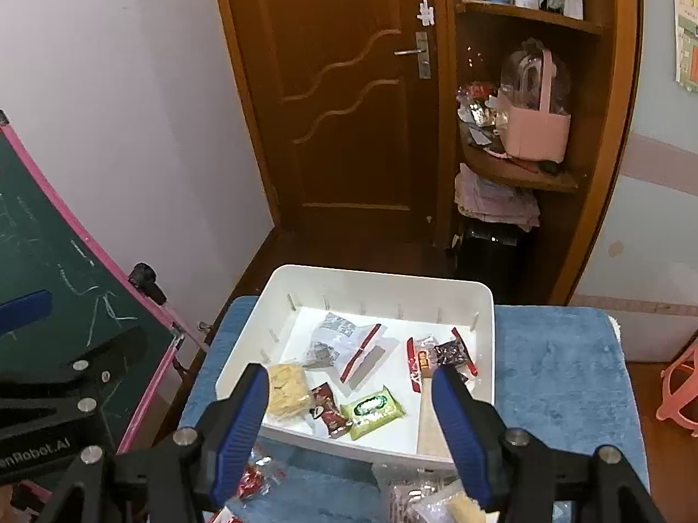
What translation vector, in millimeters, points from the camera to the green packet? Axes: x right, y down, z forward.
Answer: (31, 162, 399)
